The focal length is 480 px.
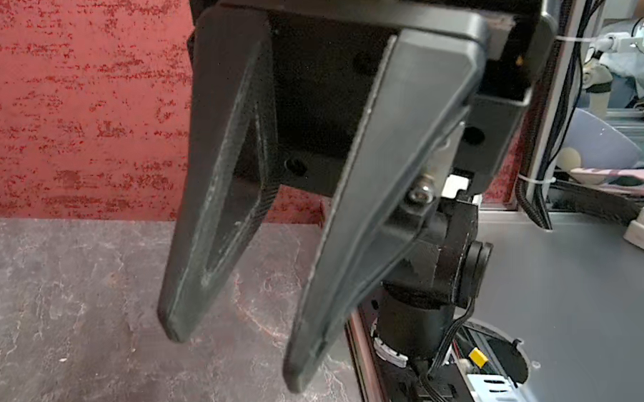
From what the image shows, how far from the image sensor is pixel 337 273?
10.6 centimetres

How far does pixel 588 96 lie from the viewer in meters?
1.15

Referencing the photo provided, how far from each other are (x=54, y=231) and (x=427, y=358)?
491mm

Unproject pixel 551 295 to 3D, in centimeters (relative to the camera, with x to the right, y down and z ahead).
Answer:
(24.2, 9.9, 58.9)

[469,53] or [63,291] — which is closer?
[469,53]

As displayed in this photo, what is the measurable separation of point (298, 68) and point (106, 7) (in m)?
0.58

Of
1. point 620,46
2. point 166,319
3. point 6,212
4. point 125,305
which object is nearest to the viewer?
point 166,319

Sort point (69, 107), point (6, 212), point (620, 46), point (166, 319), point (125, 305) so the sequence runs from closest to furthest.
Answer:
point (166, 319), point (125, 305), point (69, 107), point (6, 212), point (620, 46)

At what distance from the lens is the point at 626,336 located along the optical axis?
536mm

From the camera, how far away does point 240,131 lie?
0.12 m

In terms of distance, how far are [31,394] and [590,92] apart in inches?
45.97

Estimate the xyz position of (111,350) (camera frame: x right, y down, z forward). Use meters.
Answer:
(-0.202, 0.134, 0.428)

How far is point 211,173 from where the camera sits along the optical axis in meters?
0.12

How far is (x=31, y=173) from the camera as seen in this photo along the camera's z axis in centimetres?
67.5

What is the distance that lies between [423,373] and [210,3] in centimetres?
34.1

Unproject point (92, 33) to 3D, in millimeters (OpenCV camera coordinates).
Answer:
(-313, -212, 613)

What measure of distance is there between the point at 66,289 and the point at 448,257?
402 mm

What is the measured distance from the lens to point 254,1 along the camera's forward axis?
0.430 feet

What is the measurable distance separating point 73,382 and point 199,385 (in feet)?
0.36

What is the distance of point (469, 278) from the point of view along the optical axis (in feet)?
1.26

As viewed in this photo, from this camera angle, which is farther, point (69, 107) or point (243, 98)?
point (69, 107)

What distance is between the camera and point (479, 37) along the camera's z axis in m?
0.13

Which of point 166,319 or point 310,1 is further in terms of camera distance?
point 310,1
